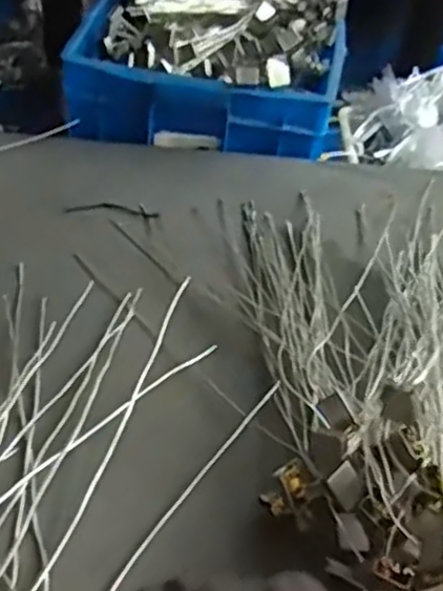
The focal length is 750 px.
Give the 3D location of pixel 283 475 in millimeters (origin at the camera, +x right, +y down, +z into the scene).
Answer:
(51, 147, 610)

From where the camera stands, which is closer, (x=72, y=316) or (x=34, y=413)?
(x=34, y=413)

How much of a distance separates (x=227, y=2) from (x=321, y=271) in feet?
2.089

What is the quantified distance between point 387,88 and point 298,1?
1.325 feet

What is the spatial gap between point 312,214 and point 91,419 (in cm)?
47.8

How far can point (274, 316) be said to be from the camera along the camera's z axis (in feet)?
2.785

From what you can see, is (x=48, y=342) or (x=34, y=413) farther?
(x=48, y=342)

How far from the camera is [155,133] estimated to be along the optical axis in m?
1.210

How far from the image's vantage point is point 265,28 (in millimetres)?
1308

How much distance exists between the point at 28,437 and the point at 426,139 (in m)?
1.050

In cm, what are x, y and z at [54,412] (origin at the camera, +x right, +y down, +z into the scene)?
(-16.3, 11.3, 71.3)

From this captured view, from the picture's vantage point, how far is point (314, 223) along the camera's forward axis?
102.7 centimetres

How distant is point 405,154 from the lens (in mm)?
1440

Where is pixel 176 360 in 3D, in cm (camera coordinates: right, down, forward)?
(-4.7, 6.9, 78.6)

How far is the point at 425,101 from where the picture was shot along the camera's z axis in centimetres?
161.0

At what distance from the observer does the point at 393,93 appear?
1646mm

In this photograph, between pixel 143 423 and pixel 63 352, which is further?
pixel 63 352

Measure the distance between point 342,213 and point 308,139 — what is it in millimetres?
213

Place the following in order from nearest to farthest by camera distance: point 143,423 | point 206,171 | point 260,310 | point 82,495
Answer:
point 82,495 → point 143,423 → point 260,310 → point 206,171

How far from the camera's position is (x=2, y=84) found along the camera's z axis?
2550mm

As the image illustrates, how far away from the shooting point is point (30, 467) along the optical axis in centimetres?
65.9

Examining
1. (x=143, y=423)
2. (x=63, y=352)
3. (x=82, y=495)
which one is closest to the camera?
(x=82, y=495)

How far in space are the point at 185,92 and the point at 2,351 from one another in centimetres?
57.0
